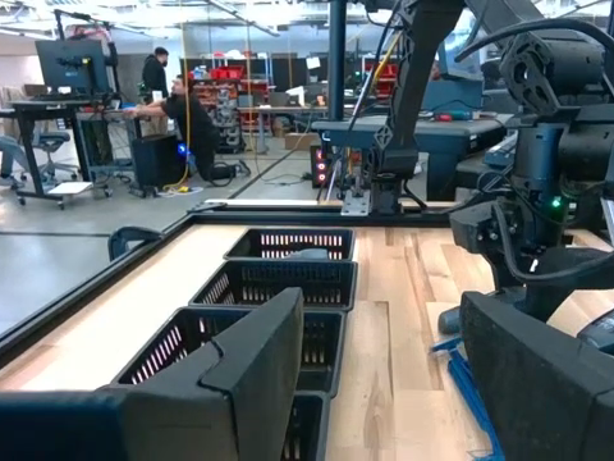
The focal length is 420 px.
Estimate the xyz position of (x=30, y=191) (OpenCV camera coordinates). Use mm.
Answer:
(-2306, -326, 3667)

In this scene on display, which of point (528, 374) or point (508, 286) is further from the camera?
point (508, 286)

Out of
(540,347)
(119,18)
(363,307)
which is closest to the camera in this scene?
(540,347)

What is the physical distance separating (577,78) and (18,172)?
14.667ft

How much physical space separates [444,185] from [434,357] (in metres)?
0.773

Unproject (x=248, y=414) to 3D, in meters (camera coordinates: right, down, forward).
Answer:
(-0.009, 0.029, 0.065)

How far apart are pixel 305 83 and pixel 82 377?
4139 millimetres

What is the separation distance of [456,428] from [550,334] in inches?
11.40

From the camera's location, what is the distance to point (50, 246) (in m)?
2.767

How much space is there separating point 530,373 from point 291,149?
14.554 feet

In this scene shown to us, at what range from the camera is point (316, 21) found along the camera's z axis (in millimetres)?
4055

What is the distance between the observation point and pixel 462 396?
1.148ft

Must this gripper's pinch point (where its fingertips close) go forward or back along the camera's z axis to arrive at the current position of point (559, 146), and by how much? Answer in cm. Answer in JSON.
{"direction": "forward", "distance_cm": 20.6}

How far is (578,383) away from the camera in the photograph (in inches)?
2.28

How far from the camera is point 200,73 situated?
4.113 m

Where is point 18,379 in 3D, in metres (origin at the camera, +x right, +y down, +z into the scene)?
(-0.276, 0.144, 0.421)

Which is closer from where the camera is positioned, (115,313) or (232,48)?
(115,313)

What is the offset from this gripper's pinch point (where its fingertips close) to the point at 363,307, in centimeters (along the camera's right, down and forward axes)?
(4.8, 7.1, 37.8)

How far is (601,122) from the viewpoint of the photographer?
0.278m

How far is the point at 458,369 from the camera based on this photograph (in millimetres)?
374

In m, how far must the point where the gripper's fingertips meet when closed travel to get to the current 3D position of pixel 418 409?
0.277

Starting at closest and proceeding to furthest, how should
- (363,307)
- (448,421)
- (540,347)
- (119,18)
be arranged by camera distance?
(540,347)
(448,421)
(363,307)
(119,18)

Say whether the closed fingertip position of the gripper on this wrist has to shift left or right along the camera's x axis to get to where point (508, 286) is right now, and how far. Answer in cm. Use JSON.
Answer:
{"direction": "right", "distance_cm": 17.0}

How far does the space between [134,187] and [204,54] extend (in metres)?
1.488

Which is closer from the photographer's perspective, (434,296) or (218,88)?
(434,296)

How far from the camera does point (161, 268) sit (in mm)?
624

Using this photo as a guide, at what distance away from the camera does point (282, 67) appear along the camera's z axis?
165.28 inches
